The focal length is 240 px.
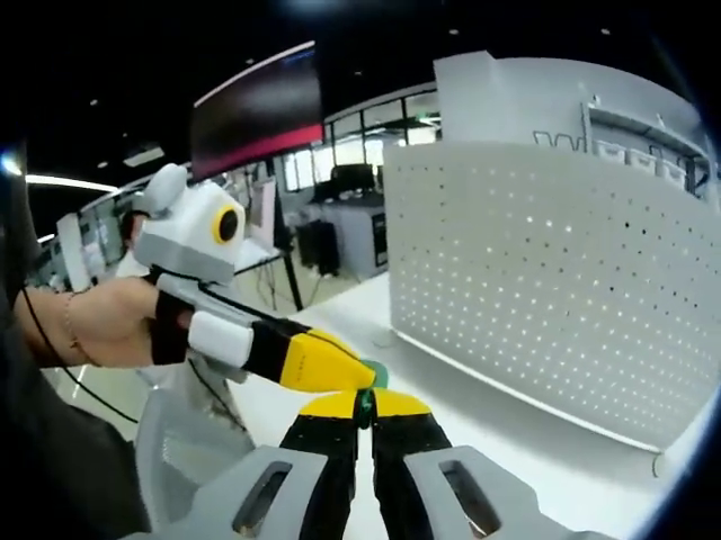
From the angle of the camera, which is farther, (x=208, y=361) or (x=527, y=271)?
(x=527, y=271)

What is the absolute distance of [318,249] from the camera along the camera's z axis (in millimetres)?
2650

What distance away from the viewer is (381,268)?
249.6 cm

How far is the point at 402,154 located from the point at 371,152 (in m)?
4.31

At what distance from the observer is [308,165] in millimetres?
4807

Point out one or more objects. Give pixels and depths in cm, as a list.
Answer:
- mounting plate [541, 281]: 24.1 cm

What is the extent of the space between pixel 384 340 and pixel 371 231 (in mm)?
1874

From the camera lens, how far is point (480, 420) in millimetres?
288

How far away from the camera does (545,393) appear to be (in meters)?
0.26

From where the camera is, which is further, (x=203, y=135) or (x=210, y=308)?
(x=203, y=135)

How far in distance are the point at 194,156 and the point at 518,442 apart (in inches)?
47.28

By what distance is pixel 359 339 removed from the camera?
503 mm

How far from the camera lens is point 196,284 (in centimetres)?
12.4

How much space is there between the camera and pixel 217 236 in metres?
0.13

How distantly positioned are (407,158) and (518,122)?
2520 mm

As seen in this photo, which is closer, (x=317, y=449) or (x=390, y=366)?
(x=317, y=449)

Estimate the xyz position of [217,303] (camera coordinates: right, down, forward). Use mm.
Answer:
(-81, 14, 113)

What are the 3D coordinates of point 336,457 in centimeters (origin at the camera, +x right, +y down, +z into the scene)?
(-0.8, 5.2, 5.4)
